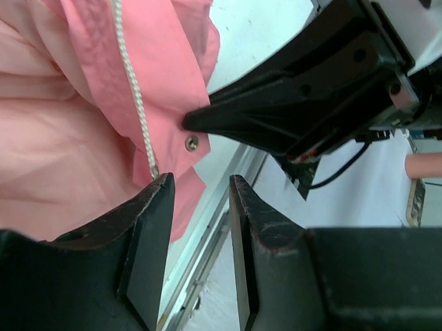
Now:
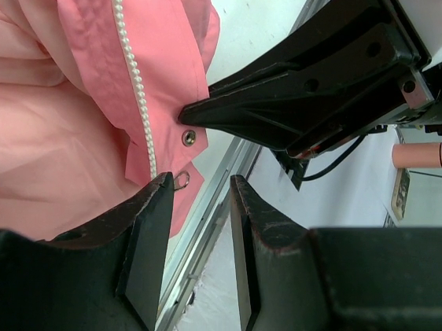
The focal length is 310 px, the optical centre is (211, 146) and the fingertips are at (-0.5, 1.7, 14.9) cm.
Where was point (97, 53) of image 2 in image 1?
[102, 67]
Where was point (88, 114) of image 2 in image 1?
[97, 125]
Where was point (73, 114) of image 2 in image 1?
[83, 125]
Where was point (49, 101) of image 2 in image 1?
[61, 113]
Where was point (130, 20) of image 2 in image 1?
[131, 37]
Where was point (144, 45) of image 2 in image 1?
[144, 59]
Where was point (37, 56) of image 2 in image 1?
[51, 73]
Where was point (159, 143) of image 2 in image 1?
[161, 148]
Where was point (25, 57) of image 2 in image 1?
[41, 74]
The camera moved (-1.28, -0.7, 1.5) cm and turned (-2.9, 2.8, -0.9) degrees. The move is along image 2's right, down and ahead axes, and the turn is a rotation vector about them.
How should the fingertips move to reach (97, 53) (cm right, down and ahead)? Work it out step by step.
Match in image 1: (102, 67)
Lens distortion: small
Corrected for the turn = (102, 67) rotated by (2.9, -2.8, 0.9) degrees = (84, 46)
Disparity in x = 84 - 97 = -13 px
Pixels from centre = 84 - 211 = -127 px
Depth = (focal length * move right - pixels from centre * move ahead) / disparity = (310 * (-1.28) - (-127) * 1.5) / (-13) = (-396.8 - (-190.5)) / (-13) = -206.3 / (-13) = 15.9 cm
Right of the camera = (x - centre x) * depth / focal length = (97 - 211) * 15.9 / 310 = -5.8 cm
Down from the camera = (y - centre y) * depth / focal length = (53 - 146) * 15.9 / 310 = -4.8 cm
From the fingertips = (right, down, depth) - fingertips = (-5.8, -4.8, 15.9) - (-0.5, 1.7, 14.9) = (-5.3, -6.5, 1.0) cm
Between the fingers? no
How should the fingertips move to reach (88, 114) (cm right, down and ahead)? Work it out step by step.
Match in image 1: (97, 125)
Lens distortion: small
Corrected for the turn = (97, 125) rotated by (2.9, -2.8, 0.9) degrees = (79, 107)
Disparity in x = 79 - 88 = -9 px, too small to triangulate
Depth by eye ~ 20.2 cm
Right of the camera = (x - centre x) * depth / focal length = (88 - 211) * 20.2 / 310 = -8.0 cm
Down from the camera = (y - centre y) * depth / focal length = (114 - 146) * 20.2 / 310 = -2.1 cm
From the fingertips = (right, down, depth) - fingertips = (-8.0, -2.1, 20.2) - (-0.5, 1.7, 14.9) = (-7.5, -3.8, 5.3) cm
Between the fingers? no
